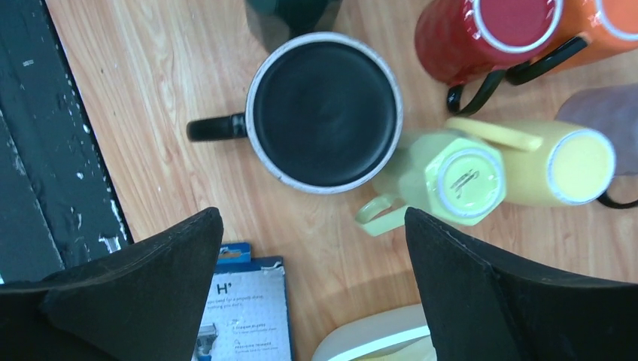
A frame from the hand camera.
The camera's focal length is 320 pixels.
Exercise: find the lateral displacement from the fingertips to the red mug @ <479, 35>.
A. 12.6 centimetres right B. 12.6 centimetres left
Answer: A
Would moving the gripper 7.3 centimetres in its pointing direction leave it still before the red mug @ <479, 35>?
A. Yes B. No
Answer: A
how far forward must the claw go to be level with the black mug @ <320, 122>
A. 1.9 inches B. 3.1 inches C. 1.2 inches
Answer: B
